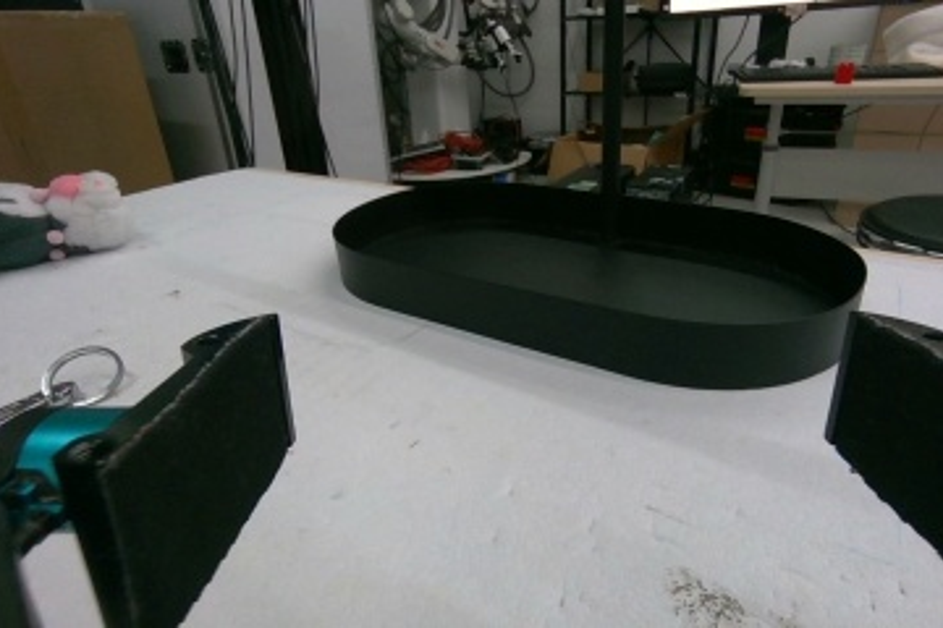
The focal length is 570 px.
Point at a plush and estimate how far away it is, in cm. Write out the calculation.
Position in the image: (17, 226)
Opposite edges: (29, 187), (39, 262)
Span in pixels = sqrt((39 - 29)**2 + (262 - 187)**2) = 76 px
True span ~ 5.2 cm
Depth = focal length * true span / span in pixels = 570 * 5.2 / 76 = 39.0 cm
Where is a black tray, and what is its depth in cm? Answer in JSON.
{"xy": [684, 294], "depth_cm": 30.6}
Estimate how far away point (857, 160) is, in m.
1.581
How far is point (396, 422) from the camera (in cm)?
21.7
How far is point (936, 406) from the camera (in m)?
0.072
